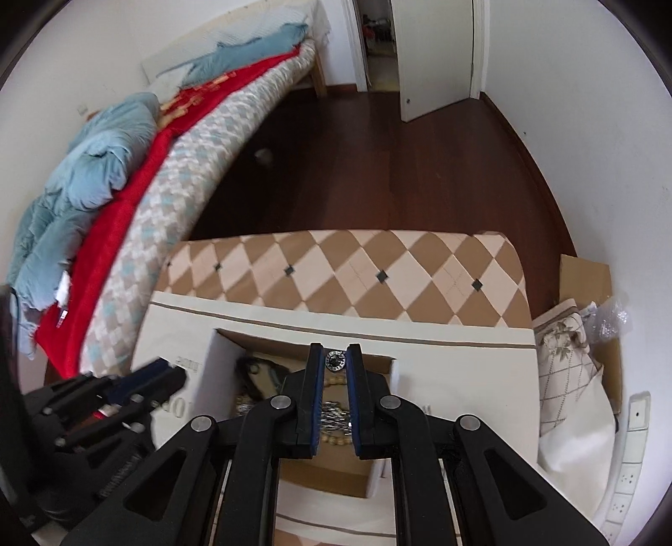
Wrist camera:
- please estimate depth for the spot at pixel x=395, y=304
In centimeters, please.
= 29.2
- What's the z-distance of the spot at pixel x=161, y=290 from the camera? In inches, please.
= 14.4
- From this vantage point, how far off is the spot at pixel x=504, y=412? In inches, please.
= 8.3
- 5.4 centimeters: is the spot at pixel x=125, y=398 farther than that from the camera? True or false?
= true
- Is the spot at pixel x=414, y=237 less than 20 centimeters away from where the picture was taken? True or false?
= false
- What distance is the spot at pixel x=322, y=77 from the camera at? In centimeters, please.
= 143.9
